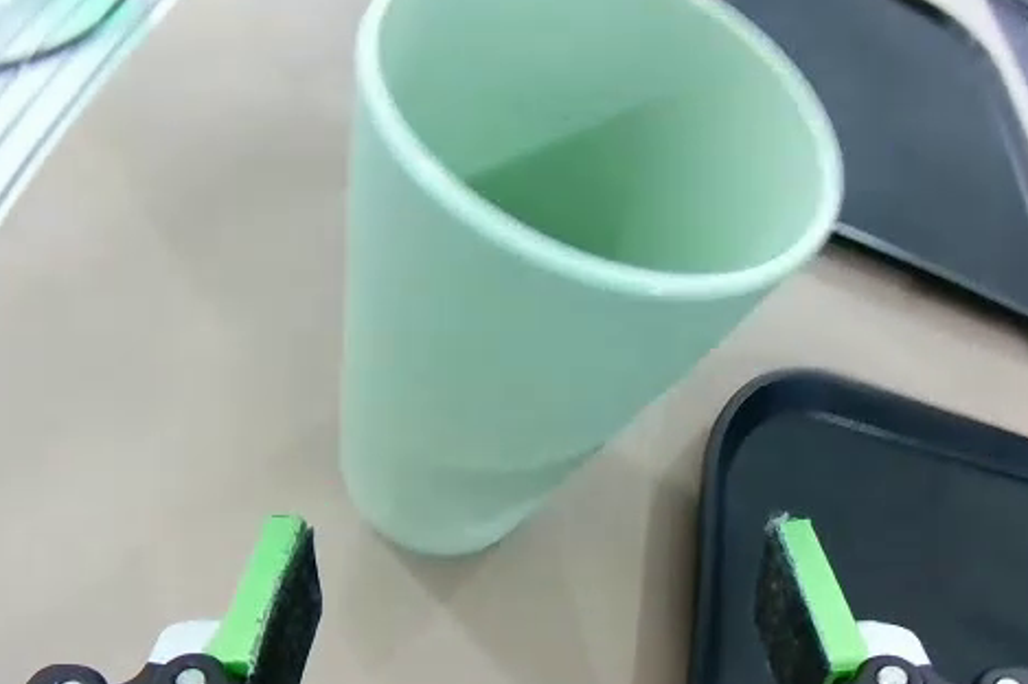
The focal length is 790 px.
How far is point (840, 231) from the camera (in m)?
0.368
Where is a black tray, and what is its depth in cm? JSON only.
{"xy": [969, 536], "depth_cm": 30.0}
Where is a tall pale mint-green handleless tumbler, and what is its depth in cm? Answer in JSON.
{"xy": [595, 163], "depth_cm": 18.9}
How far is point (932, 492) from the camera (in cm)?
30.7
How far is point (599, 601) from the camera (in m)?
0.247
